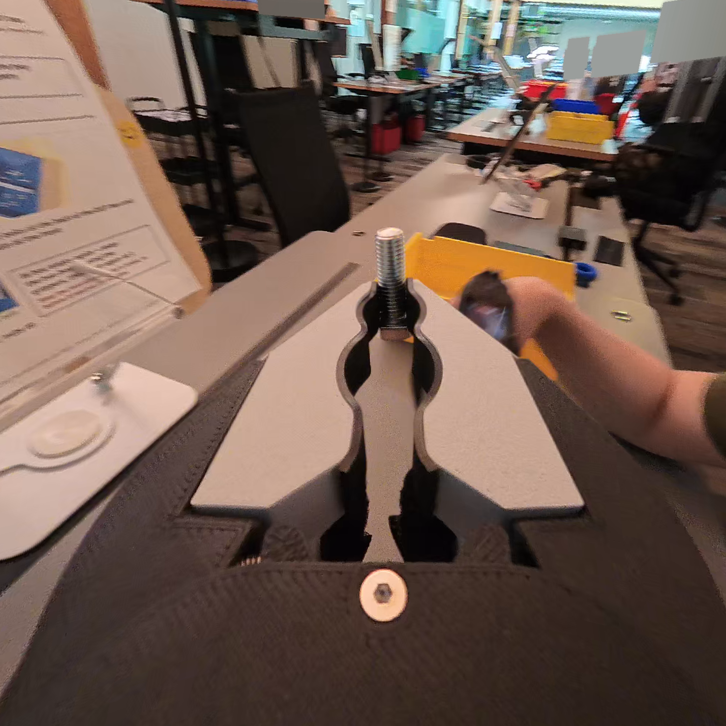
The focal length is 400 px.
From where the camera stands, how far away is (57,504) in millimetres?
415

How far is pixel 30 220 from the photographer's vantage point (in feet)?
1.079

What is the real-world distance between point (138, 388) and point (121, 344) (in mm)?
175

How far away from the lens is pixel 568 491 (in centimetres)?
6.6

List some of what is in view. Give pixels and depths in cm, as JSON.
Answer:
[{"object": "upright silver threaded bolt", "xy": [390, 277], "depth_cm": 12.6}]

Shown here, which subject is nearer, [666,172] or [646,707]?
[646,707]

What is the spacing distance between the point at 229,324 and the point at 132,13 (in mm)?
5521

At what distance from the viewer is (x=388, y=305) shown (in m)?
0.132

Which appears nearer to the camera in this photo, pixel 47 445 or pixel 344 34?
pixel 47 445

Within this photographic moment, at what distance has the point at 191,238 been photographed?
451mm

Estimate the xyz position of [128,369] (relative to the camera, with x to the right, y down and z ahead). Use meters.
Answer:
(-0.307, 0.001, 0.557)

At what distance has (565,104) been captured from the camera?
85.76 inches

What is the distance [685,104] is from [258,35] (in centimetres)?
205.9

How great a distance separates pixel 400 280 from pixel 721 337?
246.6cm

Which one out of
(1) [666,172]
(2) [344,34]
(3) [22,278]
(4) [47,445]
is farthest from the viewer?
(2) [344,34]

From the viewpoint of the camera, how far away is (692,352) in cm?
173.9

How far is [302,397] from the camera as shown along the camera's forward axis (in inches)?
3.47

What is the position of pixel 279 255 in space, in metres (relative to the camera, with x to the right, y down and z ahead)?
(-0.176, -0.239, 0.842)
